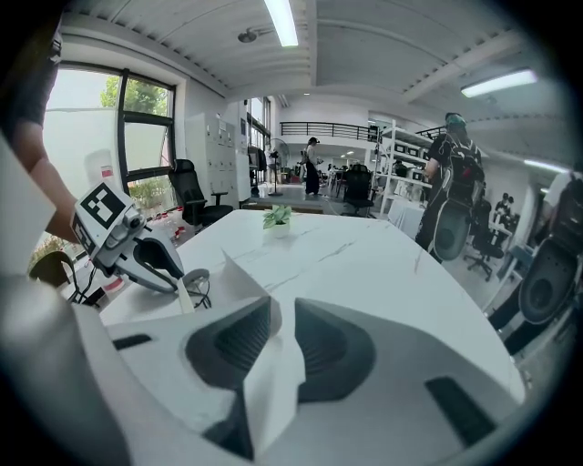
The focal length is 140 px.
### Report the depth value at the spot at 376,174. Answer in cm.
237.2 cm

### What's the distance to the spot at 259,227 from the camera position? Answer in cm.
42.8 cm

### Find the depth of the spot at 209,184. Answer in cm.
188.4 cm

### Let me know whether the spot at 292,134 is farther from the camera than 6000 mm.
No

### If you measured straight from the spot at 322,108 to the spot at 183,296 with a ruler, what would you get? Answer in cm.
556.8 cm

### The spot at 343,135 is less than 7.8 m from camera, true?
Yes

